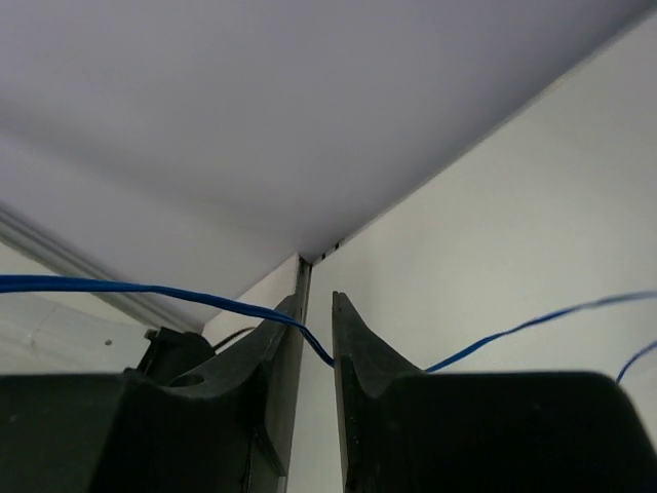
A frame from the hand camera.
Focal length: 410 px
the point at (409, 274) depth from viewpoint: 17.1 inches
the point at (213, 23) depth from viewpoint: 19.5 inches
the point at (392, 432) depth from viewpoint: 1.3 inches
the point at (362, 134) depth from viewpoint: 22.2 inches
the point at (186, 310) depth from viewpoint: 31.1 inches
the point at (386, 224) depth from viewpoint: 21.4 inches
viewer distance to the point at (244, 139): 22.9 inches
